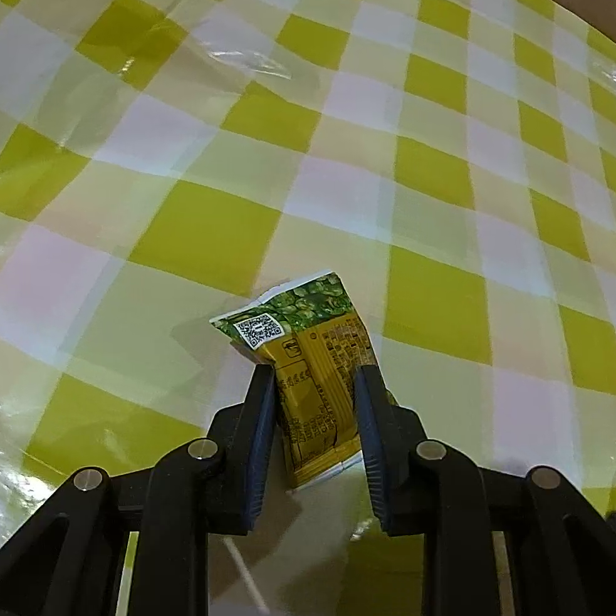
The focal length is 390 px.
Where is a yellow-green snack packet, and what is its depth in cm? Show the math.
Location: (304, 325)
Opposite edges: (270, 289), (353, 454)
Size in pixels = sqrt((353 - 270)^2 + (454 - 289)^2) = 185 px
Physical size: about 6.3 cm
Distance = focal length * physical size / size in pixels = 390 * 6.3 / 185 = 13.3 cm
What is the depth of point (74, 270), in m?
0.140
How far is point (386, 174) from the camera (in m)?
0.231
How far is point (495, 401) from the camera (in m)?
0.149
